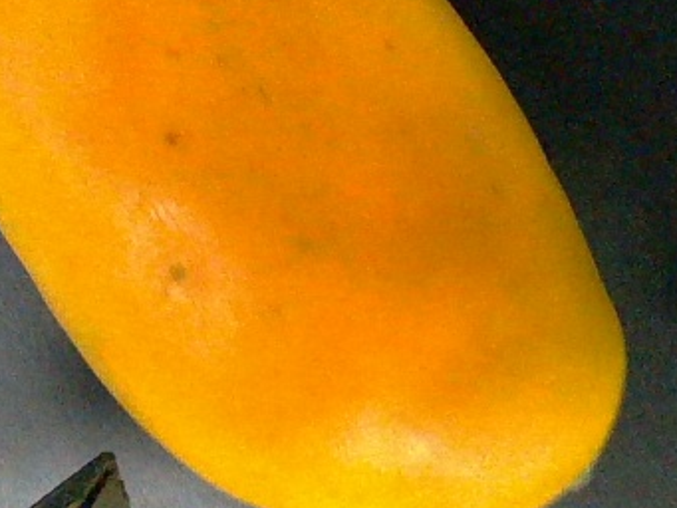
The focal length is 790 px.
**Which is further off, the point at 370,461 or the point at 628,264? Format: JSON**
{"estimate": "point at 628,264"}

**Which is further off, the point at 660,28 or the mango at pixel 213,169? Format: JSON**
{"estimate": "point at 660,28"}

**How far does the camera sit from the point at 326,322? Measure in millimeters. Format: JSON**
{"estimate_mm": 83}

**Tell me the distance from the camera to the point at 467,92. Measure in millimeters. Format: JSON**
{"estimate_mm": 92}

**What's the range from the camera to the point at 320,90? Measure in millimeters. Format: JSON**
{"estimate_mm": 83}

